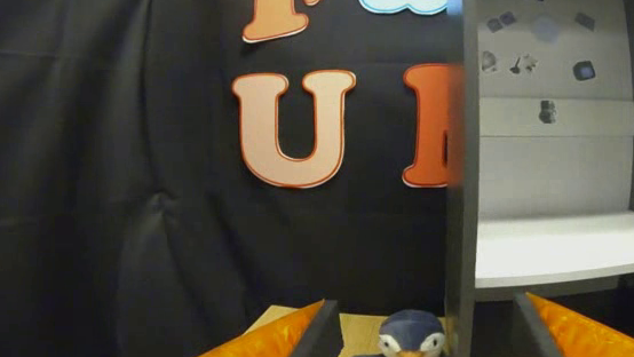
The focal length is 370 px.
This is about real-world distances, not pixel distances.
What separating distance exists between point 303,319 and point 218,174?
0.90m

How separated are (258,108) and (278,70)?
0.12 m

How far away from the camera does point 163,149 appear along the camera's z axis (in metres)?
0.96

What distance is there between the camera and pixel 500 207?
0.60 meters

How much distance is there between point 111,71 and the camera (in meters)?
0.85

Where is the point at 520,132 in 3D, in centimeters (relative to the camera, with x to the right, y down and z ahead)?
(35.3, -8.8, 56.2)

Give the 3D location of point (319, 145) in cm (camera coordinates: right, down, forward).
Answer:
(0.6, -8.6, 86.1)

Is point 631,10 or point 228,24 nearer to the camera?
point 631,10

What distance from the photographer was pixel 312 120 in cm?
86.1

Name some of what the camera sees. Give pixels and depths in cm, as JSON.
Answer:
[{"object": "grey cabinet", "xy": [581, 98], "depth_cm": 51.7}]

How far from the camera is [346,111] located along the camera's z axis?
0.83 m

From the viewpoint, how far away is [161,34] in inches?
37.05

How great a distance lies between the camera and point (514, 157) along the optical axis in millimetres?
574

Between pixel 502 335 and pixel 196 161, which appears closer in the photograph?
pixel 502 335

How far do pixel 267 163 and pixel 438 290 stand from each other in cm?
54.9

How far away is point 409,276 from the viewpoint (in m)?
0.84

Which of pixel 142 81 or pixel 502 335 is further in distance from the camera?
pixel 142 81

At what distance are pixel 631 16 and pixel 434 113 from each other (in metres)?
0.49
